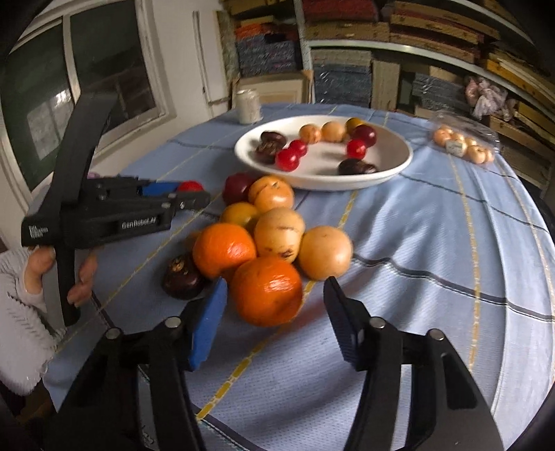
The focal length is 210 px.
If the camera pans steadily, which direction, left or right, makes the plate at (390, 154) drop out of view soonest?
left

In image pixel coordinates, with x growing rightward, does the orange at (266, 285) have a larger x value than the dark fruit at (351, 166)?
no

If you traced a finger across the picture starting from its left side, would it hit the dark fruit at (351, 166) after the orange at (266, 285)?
yes

